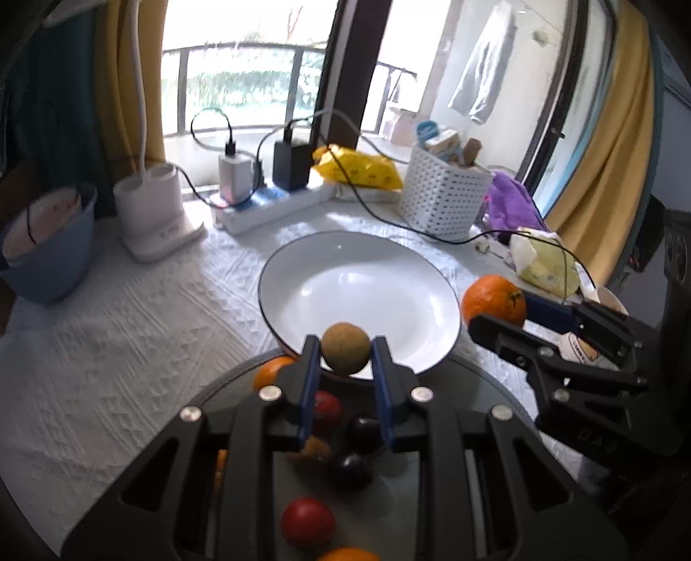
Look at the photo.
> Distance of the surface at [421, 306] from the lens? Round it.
approximately 0.25 metres
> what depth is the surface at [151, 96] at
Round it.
approximately 0.19 metres
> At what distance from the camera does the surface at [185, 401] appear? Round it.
approximately 0.15 metres
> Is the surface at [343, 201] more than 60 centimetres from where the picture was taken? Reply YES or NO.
NO
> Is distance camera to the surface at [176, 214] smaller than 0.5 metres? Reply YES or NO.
YES
